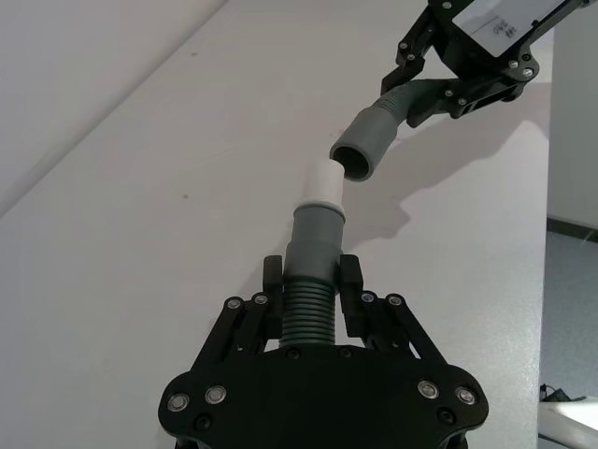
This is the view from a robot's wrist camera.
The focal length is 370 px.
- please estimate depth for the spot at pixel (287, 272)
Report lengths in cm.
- 16 cm
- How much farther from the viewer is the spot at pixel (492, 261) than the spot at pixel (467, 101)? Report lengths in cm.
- 8 cm
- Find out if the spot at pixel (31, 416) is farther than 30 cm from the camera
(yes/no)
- No
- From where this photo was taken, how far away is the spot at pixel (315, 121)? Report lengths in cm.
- 43 cm
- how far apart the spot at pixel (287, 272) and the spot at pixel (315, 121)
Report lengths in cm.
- 30 cm
